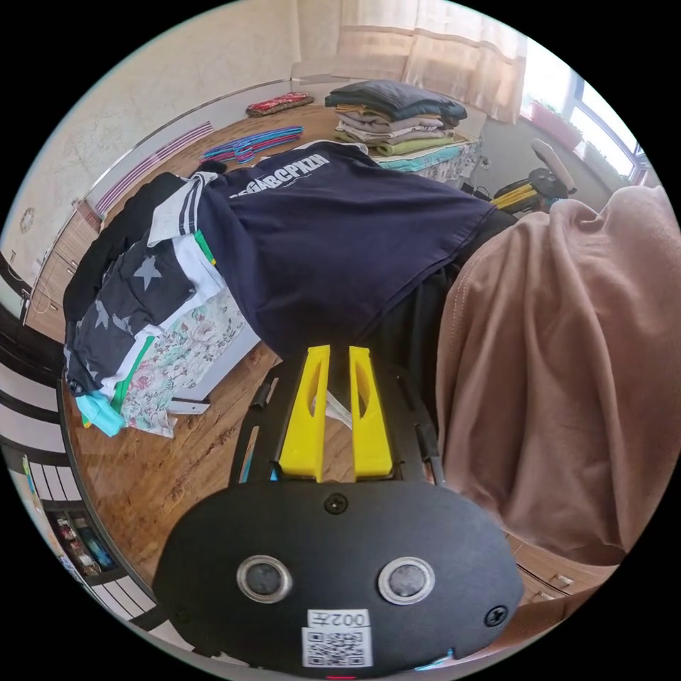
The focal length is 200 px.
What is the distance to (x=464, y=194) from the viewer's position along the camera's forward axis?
26.7 cm

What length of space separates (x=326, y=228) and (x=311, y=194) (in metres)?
0.169

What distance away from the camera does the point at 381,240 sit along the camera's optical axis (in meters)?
0.251

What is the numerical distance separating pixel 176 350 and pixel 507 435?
656mm

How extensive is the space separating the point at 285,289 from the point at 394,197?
0.272 metres

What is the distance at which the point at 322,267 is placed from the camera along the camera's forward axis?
0.796 feet

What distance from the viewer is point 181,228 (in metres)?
0.277

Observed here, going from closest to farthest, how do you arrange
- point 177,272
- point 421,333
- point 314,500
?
1. point 314,500
2. point 421,333
3. point 177,272

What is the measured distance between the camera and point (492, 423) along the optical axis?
0.118 metres

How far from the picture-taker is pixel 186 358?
1.592ft

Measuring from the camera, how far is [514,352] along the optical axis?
0.351ft

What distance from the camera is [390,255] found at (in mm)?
231

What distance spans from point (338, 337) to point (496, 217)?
329 millimetres

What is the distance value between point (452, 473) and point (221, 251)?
44.5 centimetres

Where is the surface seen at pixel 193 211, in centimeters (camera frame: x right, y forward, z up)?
(-30.5, 27.9, 27.3)

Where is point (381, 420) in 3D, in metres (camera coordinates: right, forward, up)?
(0.015, 0.076, -0.030)

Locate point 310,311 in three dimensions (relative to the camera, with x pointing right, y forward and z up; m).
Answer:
(-0.038, 0.225, 0.040)

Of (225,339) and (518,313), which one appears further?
(225,339)

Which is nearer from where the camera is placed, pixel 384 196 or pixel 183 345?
pixel 384 196

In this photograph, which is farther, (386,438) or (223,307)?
(223,307)

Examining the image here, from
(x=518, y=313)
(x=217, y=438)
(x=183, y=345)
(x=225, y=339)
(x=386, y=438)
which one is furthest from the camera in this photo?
(x=217, y=438)

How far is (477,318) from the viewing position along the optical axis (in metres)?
0.136

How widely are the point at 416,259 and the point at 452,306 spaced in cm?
9.0
